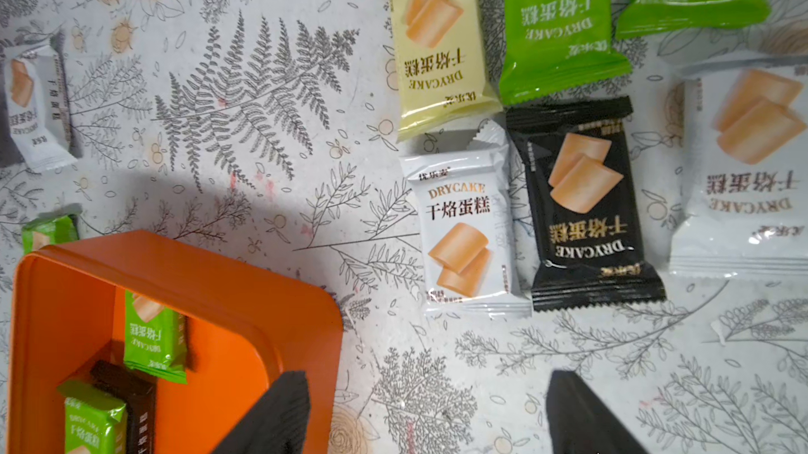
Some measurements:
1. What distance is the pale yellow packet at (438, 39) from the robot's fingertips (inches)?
5.5
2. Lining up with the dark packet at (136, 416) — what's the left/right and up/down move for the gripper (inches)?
left: 7.7 and down: 6.1
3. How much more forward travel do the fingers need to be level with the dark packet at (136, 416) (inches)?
3.6
